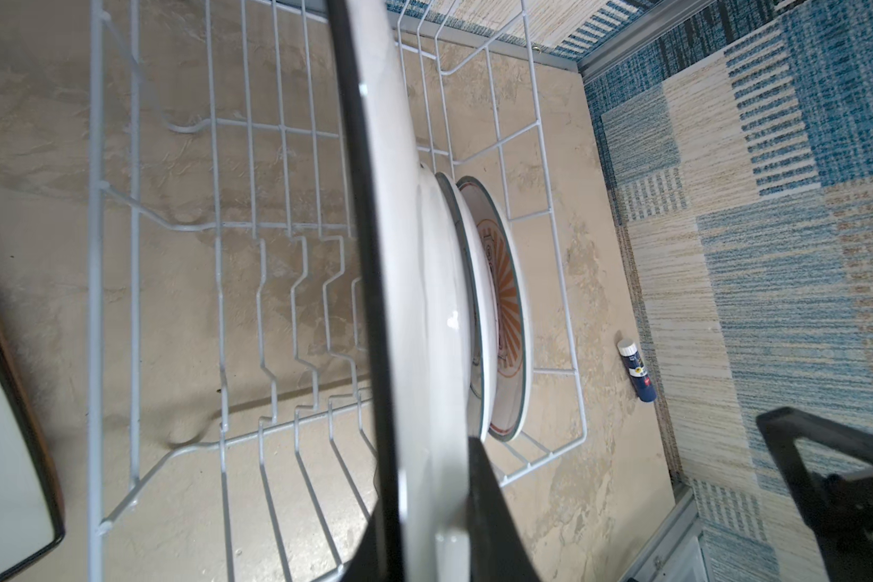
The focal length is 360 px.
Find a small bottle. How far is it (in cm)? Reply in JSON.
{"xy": [628, 348], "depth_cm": 55.4}
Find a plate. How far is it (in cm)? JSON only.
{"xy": [511, 404], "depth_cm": 21.9}
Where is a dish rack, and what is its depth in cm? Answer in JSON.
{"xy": [418, 7], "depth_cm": 45.0}
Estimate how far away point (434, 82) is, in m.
0.44
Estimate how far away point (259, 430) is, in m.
0.28
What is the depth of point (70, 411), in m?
0.23
